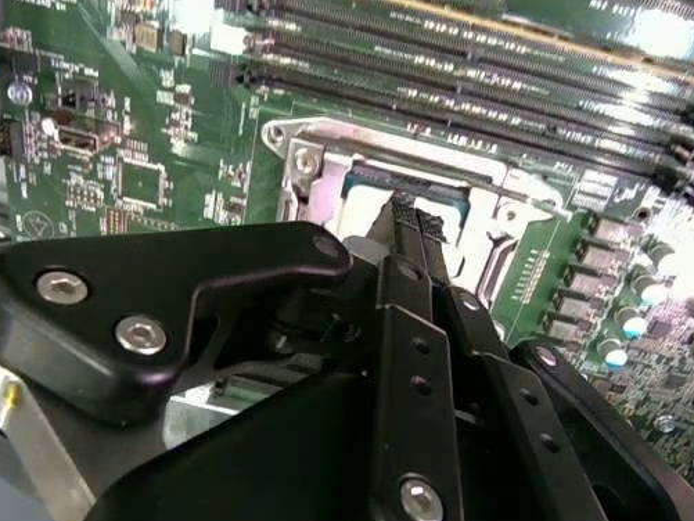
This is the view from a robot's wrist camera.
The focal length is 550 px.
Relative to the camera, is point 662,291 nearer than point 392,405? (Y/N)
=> N
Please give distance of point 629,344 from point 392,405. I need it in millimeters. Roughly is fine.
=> 166
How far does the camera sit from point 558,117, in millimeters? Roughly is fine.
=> 168
